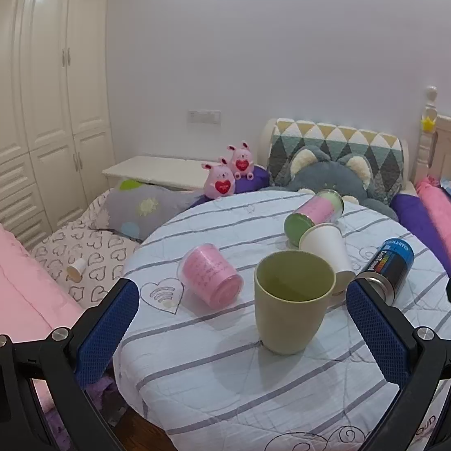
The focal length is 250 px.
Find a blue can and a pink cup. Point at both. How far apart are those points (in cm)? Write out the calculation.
Blue can: pixel (389, 266), depth ≈ 27.6 cm
Pink cup: pixel (210, 279), depth ≈ 28.7 cm
Offset across the image ≈ 22.6 cm
Depth offset = 28.7 − 27.6 = 1.1 cm
Distance = √(offset across the image² + depth offset²) = √(22.6² + 1.1²) = 22.6 cm
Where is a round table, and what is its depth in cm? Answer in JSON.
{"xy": [230, 385], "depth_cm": 20.6}
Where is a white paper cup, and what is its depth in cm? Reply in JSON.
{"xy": [326, 248], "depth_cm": 33.0}
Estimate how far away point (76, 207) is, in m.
1.652
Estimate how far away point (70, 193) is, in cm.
158.3
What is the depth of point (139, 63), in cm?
145.4
